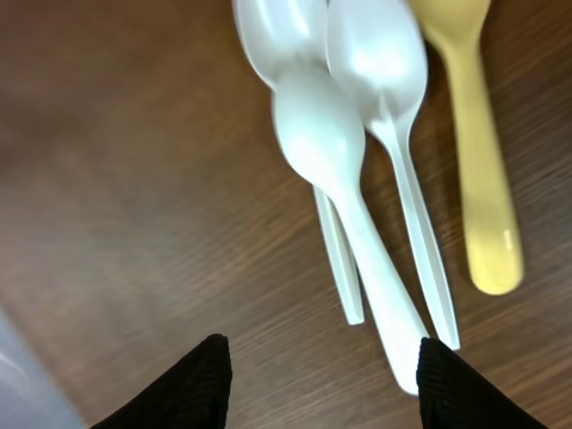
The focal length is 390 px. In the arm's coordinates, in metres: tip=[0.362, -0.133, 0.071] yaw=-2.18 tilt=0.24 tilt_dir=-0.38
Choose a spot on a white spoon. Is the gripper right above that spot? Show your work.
White spoon: at (375, 45)
Going straight down, the gripper lands at: (334, 253)
Gap right in the picture ≈ 0.016 m
Gap up in the picture ≈ 0.088 m
Picture right, in the arm's axes = (cos(yaw), sin(yaw)) = (cos(-2.18), sin(-2.18)) = (-0.572, -0.820)
Picture up, in the arm's axes = (-sin(yaw), cos(yaw)) = (0.820, -0.572)
Move = gap right × picture right + gap up × picture up = 0.016 × (-0.572, -0.820) + 0.088 × (0.820, -0.572) = (0.063, -0.063) m
Goal = tip + move = (0.362, -0.133) + (0.063, -0.063) = (0.425, -0.196) m
Length of the move = √(0.063² + (-0.063)²) = 0.089 m
Lined up (within 0.02 m)? 0.089 ≥ 0.02, so no
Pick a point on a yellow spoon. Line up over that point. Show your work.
Yellow spoon: at (452, 18)
Going straight down, the gripper lands at: (334, 253)
Gap right in the picture ≈ 0.046 m
Gap up in the picture ≈ 0.099 m
Picture right, in the arm's axes = (cos(yaw), sin(yaw)) = (cos(-2.18), sin(-2.18)) = (-0.572, -0.820)
Picture up, in the arm's axes = (-sin(yaw), cos(yaw)) = (0.820, -0.572)
Move = gap right × picture right + gap up × picture up = 0.046 × (-0.572, -0.820) + 0.099 × (0.820, -0.572) = (0.055, -0.094) m
Goal = tip + move = (0.362, -0.133) + (0.055, -0.094) = (0.417, -0.227) m
Length of the move = √(0.055² + (-0.094)²) = 0.109 m
Lined up to begin with (within 0.02 m)? 0.109 ≥ 0.02, so no
